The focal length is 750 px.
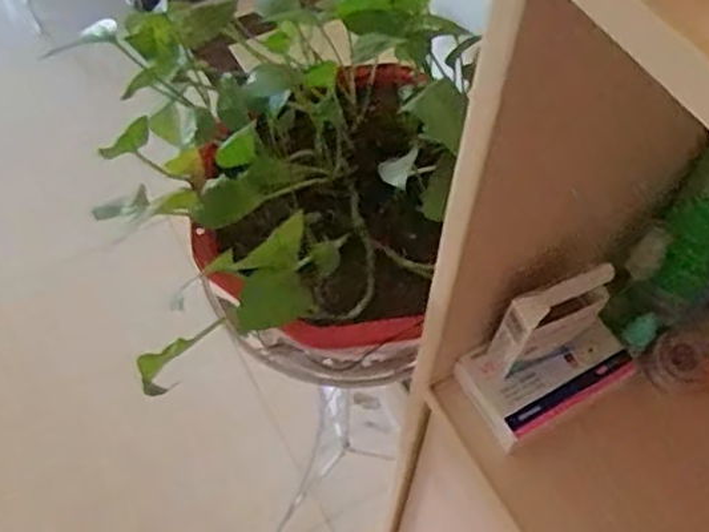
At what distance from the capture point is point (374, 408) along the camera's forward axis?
1.184 metres

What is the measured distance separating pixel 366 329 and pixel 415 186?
14.5 centimetres

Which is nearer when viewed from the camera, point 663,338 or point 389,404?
point 663,338

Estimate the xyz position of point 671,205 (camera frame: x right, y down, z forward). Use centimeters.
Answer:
(21.4, -4.1, 49.8)

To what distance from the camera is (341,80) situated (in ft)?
2.503

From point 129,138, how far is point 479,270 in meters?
0.296

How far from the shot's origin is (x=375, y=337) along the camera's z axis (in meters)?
0.638

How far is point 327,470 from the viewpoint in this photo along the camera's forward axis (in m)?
1.339

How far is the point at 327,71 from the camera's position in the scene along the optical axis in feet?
2.038

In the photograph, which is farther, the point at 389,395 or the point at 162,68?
the point at 389,395

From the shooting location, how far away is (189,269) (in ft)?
5.750

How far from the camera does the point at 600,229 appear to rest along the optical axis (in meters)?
0.517

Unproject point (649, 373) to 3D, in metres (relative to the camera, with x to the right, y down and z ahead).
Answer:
(0.235, 0.085, 0.585)

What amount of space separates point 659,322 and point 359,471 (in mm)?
896

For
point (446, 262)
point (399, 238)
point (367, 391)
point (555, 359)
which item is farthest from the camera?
point (367, 391)

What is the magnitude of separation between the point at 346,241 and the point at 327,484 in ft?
2.648

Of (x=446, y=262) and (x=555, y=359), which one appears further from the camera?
(x=555, y=359)

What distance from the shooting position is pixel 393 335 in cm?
63.9

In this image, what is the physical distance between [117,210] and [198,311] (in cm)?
114.0

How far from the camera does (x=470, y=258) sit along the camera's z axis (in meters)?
0.535

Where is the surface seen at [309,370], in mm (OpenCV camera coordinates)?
(-45, 104, 743)

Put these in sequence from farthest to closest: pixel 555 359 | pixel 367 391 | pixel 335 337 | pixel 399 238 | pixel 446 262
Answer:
1. pixel 367 391
2. pixel 399 238
3. pixel 335 337
4. pixel 555 359
5. pixel 446 262

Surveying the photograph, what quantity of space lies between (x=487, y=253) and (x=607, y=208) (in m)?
0.088
